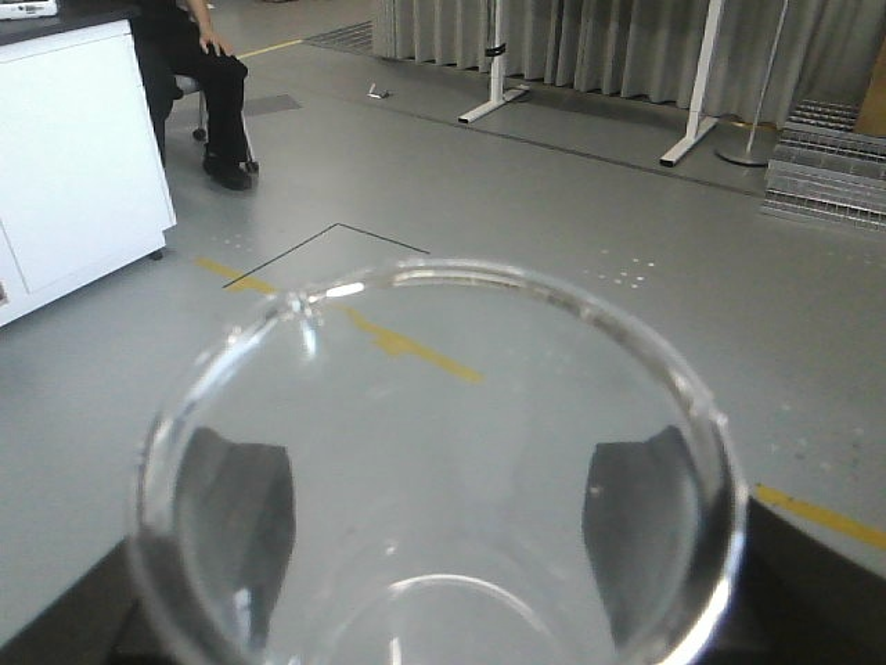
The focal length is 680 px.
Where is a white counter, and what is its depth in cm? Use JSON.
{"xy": [69, 165], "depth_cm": 198.4}
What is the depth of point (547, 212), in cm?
263.6
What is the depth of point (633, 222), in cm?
256.2
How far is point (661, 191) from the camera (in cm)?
279.5
